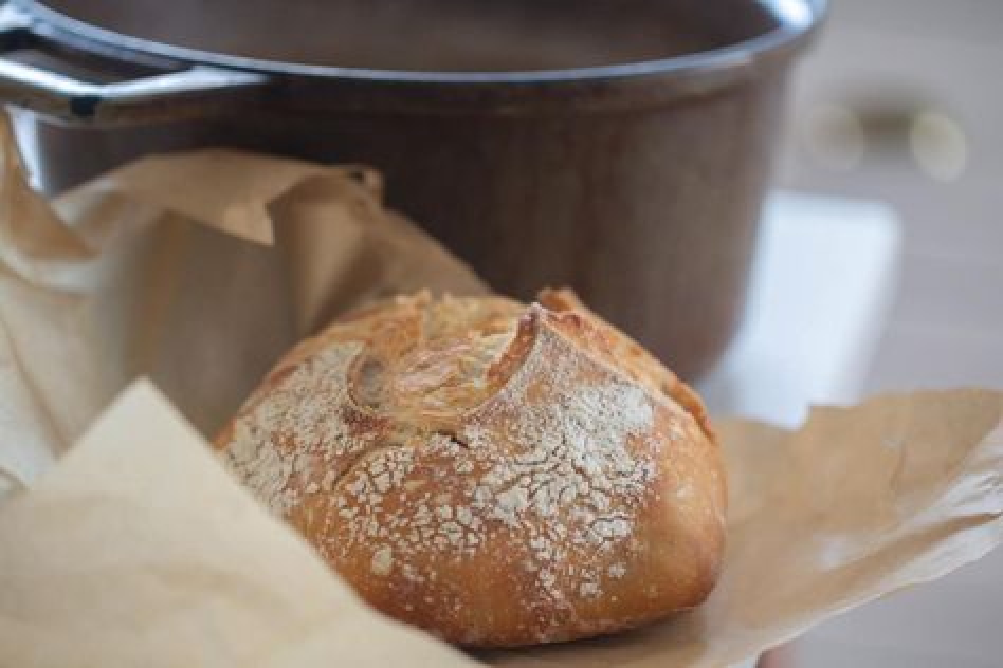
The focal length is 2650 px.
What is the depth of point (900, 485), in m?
1.021
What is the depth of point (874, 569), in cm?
98.5
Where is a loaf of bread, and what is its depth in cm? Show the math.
Location: (489, 470)
Edges: (240, 411), (722, 525)
Size in the image = √((722 − 240)² + (525 − 411)²) = 495 px
Real size ≈ 18.0 cm
Distance = focal length × real size / size in the image = 2650 × 18.0 / 495 = 96.4 cm
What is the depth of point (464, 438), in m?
0.956
